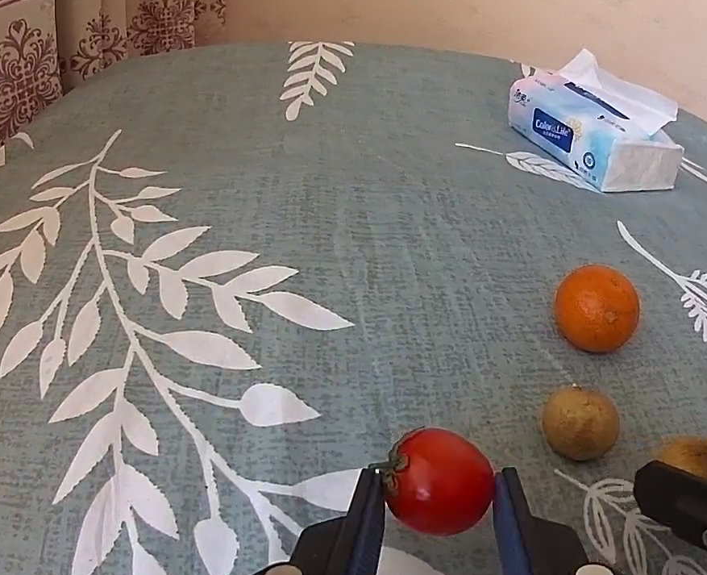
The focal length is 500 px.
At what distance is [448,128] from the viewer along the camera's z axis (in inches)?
14.78

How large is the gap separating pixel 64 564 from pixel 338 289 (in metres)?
0.160

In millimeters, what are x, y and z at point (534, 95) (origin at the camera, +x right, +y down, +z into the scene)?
(139, -160, 363)

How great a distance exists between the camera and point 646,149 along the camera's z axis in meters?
0.307

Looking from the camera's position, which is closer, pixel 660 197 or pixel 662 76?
pixel 660 197

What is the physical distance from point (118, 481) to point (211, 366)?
2.29 inches

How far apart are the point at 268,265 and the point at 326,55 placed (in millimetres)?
314

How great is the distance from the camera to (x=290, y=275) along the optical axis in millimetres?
230

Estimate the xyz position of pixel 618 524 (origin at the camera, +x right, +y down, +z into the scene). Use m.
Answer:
(0.089, 0.080, 0.137)

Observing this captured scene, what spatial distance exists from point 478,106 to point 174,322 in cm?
33.4

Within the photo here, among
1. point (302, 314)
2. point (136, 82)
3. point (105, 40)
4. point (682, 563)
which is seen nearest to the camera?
point (682, 563)

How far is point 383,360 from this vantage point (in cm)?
19.3

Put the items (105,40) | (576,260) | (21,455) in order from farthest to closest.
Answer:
(105,40)
(576,260)
(21,455)

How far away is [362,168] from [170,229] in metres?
0.125

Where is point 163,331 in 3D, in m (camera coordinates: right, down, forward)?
(-0.081, 0.016, 0.200)

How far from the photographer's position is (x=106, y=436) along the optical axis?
158mm

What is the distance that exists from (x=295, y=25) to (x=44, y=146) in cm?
82.7

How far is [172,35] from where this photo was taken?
26.31 inches

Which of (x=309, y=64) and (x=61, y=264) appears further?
(x=309, y=64)

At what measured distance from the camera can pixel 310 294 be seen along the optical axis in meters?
0.221

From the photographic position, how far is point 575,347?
0.669 feet

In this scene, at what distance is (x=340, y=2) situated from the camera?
97.6cm

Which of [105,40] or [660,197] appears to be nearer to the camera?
[660,197]
